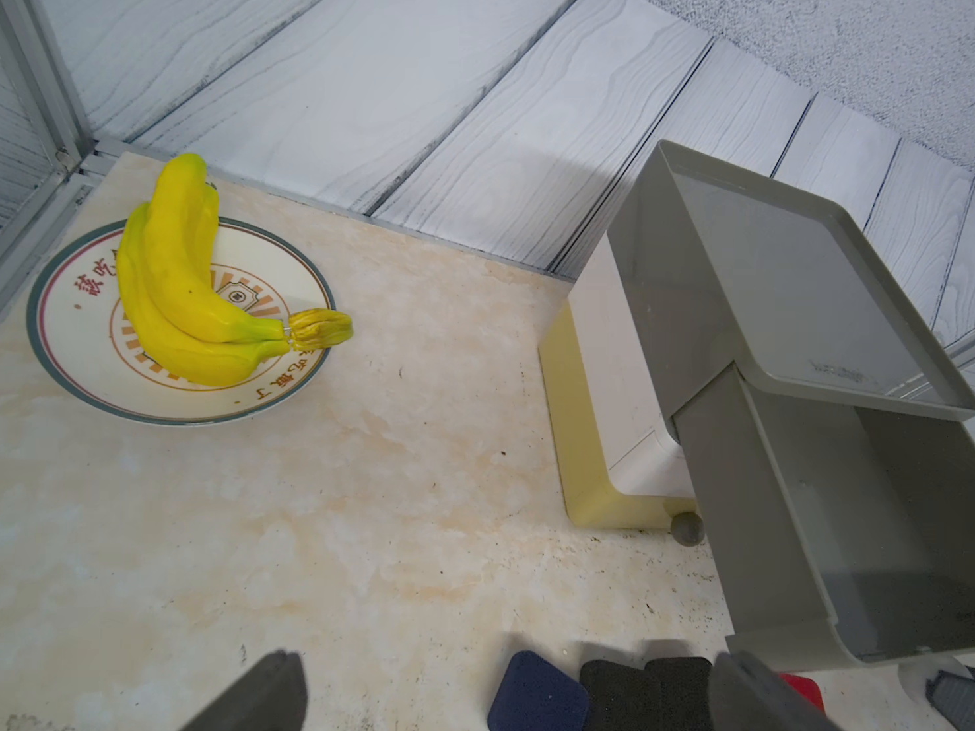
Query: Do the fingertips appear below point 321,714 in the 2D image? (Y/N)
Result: N.
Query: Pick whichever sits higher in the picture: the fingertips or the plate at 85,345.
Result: The plate at 85,345.
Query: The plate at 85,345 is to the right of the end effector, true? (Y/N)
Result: N.
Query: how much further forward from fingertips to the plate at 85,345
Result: About 0.236 metres.
